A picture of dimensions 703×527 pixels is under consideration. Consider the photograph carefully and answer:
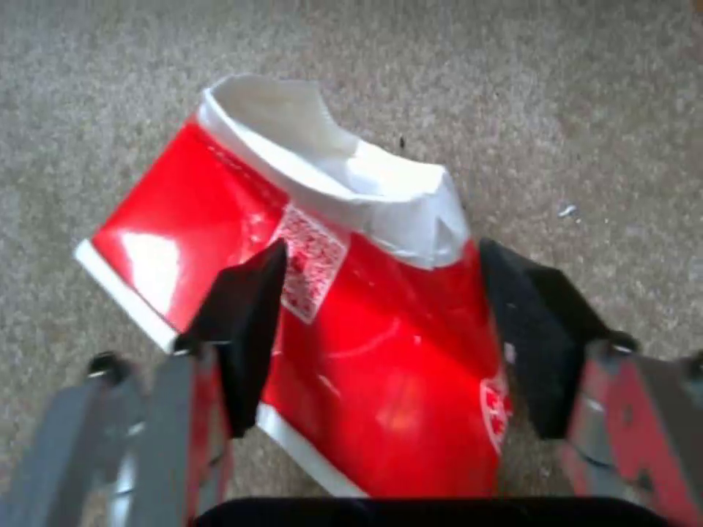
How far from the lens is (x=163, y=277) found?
12.5 cm

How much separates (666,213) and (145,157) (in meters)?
0.25

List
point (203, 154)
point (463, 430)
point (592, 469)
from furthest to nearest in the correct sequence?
point (203, 154) → point (463, 430) → point (592, 469)

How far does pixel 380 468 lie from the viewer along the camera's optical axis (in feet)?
0.37

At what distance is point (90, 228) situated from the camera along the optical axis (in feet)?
0.54

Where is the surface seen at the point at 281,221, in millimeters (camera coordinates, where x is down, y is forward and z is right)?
(-12, 131, -26)

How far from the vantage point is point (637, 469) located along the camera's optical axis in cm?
6.5

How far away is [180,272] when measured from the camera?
0.13 metres

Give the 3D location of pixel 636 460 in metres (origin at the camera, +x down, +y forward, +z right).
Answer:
(0.028, 0.065, 0.053)

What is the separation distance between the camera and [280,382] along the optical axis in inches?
4.73

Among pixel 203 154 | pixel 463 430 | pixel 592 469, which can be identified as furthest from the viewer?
pixel 203 154

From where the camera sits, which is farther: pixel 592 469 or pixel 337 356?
pixel 337 356

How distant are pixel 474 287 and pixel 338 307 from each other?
0.05 metres

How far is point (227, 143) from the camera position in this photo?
0.13 meters

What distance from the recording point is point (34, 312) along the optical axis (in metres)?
0.15

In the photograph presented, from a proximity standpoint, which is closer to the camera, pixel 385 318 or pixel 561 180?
pixel 385 318

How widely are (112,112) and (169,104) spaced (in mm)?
30

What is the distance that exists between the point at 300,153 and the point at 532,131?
0.379 ft

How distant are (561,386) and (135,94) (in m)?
0.22

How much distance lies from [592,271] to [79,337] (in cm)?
22.0

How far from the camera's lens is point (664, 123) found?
6.76 inches

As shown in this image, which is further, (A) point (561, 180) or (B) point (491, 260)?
(A) point (561, 180)

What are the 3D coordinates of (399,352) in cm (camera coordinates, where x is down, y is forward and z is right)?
(2.3, 12.1, 1.6)
